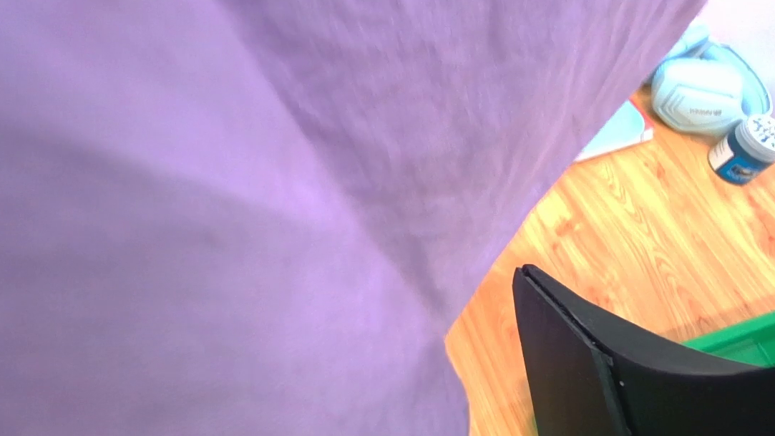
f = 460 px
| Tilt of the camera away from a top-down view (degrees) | 32 |
